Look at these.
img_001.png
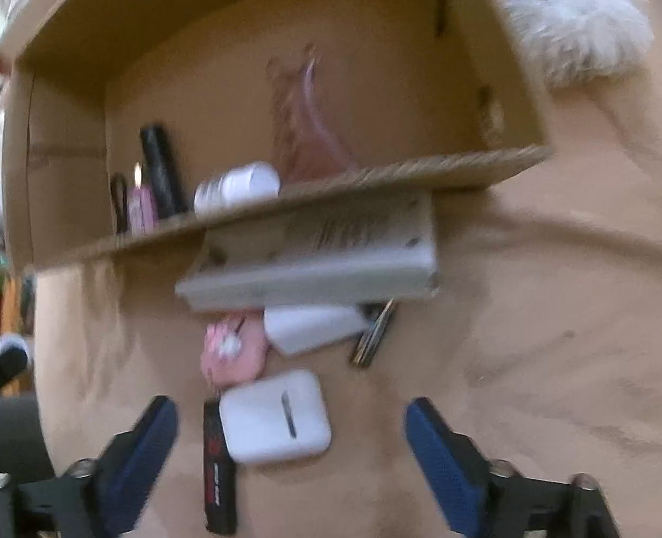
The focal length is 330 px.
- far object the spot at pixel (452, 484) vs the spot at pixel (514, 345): the spot at pixel (514, 345)
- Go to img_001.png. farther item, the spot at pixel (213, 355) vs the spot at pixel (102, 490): the spot at pixel (213, 355)
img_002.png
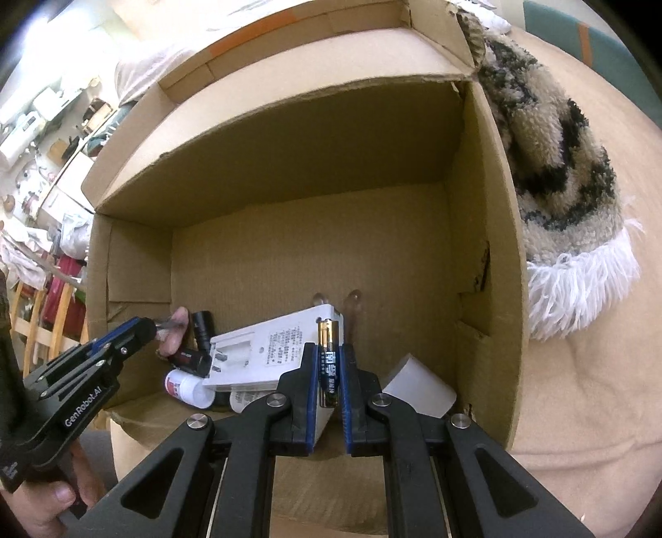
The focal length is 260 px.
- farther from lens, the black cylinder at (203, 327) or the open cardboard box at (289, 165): the black cylinder
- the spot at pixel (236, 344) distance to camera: 177 mm
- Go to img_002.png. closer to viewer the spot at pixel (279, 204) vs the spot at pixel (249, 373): the spot at pixel (249, 373)
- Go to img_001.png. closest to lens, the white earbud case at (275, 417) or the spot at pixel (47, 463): the white earbud case at (275, 417)
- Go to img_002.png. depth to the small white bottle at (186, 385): 171 mm
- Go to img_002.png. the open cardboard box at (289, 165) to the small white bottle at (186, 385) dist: 180 mm
